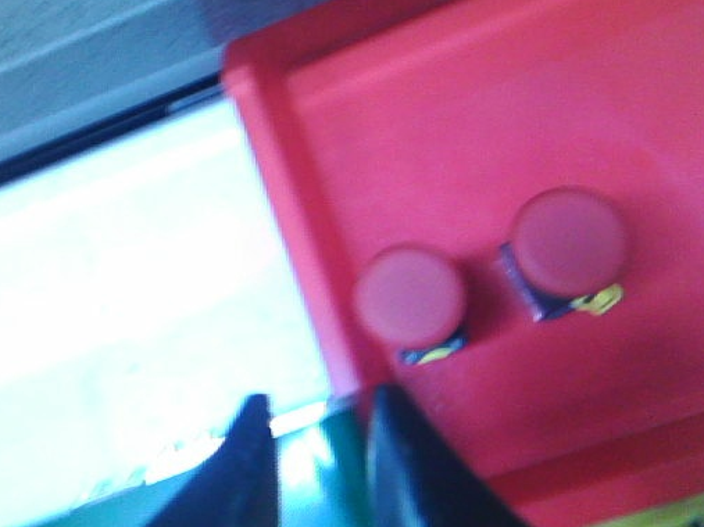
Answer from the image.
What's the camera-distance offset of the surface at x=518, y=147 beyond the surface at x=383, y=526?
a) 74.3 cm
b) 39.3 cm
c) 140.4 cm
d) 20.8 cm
d
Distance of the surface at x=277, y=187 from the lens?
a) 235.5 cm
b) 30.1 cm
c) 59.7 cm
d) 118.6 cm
b
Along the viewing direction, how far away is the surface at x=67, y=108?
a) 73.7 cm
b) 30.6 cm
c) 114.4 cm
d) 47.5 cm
b
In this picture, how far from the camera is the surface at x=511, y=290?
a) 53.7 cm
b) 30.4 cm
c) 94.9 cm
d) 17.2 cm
b
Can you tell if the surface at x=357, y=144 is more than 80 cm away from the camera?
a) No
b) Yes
a
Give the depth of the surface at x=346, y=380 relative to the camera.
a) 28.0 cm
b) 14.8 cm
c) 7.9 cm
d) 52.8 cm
a
